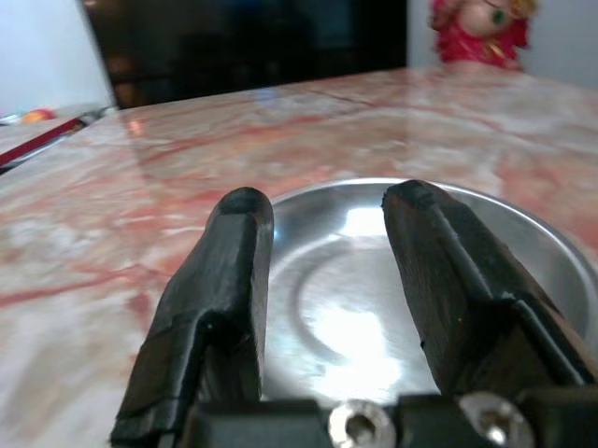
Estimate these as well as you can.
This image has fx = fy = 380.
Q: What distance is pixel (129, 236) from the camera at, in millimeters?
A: Roughly 329 millimeters.
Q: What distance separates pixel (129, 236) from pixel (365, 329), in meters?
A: 0.235 meters or so.
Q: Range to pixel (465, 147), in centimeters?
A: Somewhere near 41.8 centimeters.
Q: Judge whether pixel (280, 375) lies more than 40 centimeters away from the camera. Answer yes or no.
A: No
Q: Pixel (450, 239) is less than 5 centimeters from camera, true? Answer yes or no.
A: No
